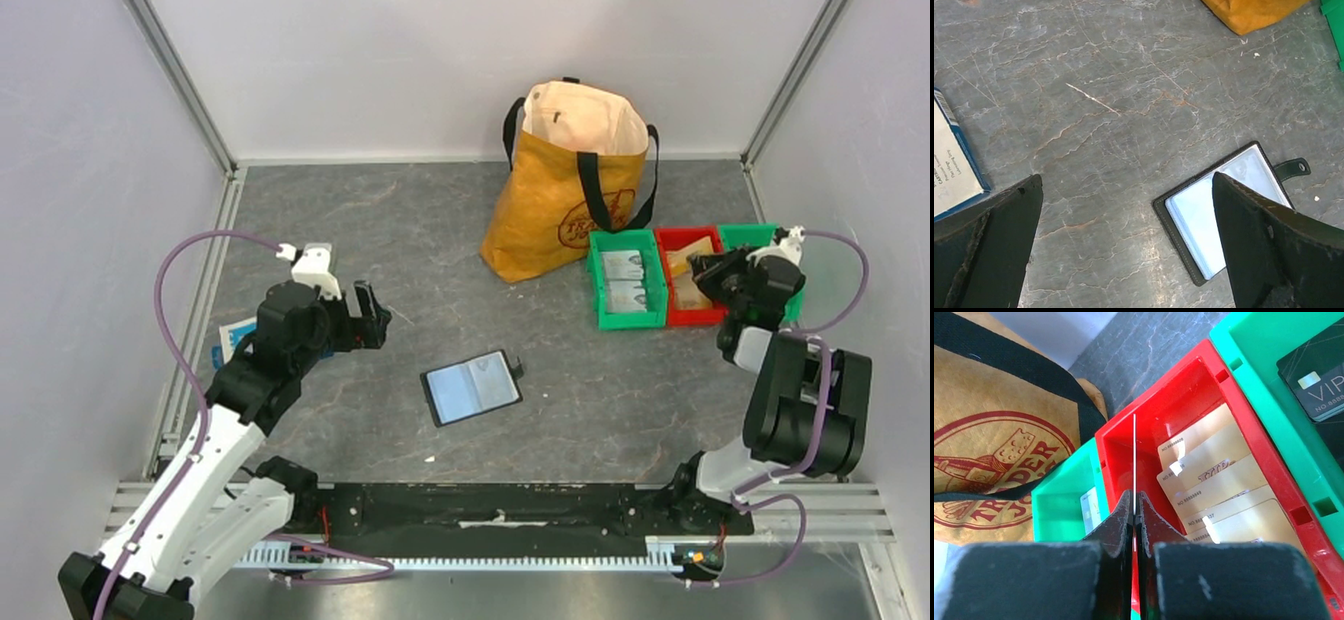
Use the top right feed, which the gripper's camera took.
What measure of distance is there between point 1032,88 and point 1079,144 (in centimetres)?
7.7

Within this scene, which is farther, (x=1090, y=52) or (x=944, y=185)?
(x=1090, y=52)

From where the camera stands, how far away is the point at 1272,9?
1.270 ft

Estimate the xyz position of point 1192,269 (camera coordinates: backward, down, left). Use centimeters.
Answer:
(-33.6, 12.4, -5.7)

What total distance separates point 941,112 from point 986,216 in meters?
0.222

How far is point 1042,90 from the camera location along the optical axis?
1.060 ft

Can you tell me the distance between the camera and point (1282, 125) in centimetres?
40.3

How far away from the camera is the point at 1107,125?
1.108ft

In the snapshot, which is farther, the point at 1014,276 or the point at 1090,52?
the point at 1090,52

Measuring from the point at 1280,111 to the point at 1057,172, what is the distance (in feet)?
0.964

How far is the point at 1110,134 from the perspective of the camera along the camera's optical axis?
33.7 centimetres

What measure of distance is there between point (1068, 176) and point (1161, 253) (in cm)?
12.8

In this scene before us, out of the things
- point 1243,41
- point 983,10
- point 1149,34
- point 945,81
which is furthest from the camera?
point 1243,41

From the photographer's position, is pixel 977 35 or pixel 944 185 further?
pixel 977 35

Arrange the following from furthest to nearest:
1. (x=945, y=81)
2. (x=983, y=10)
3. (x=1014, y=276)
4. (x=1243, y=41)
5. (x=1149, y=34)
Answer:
(x=1243, y=41), (x=1149, y=34), (x=983, y=10), (x=945, y=81), (x=1014, y=276)

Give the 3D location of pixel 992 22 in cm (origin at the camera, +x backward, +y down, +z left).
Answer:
(-31.9, -14.1, 15.8)

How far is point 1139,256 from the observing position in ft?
1.070

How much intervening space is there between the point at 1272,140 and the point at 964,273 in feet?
1.264

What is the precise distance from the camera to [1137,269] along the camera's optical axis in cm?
32.4

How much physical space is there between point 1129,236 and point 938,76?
25.4 cm

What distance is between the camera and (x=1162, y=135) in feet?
1.161

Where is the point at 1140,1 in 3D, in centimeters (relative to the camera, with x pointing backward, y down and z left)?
(-37.2, -18.9, -0.2)

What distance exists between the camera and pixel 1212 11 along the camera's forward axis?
393 mm
